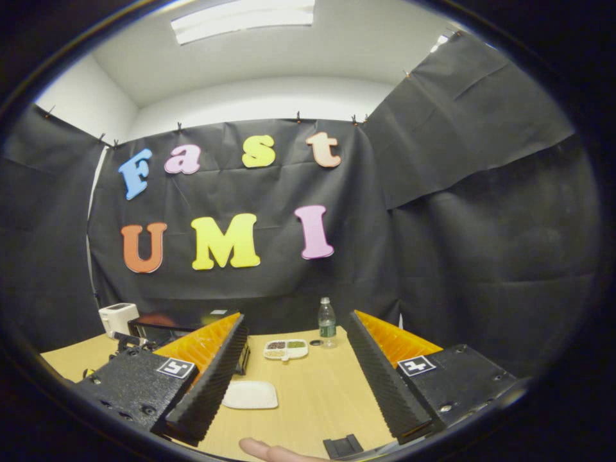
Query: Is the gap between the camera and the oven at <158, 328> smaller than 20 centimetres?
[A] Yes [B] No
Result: [B]
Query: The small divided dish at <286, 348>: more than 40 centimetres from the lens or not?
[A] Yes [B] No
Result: [A]
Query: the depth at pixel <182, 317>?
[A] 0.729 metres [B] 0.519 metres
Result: [B]
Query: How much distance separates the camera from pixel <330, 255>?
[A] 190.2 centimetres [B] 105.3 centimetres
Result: [B]
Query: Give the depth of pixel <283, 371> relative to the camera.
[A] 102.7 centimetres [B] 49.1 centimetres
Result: [B]
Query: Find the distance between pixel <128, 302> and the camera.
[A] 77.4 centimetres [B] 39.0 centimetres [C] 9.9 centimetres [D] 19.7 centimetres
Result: [A]
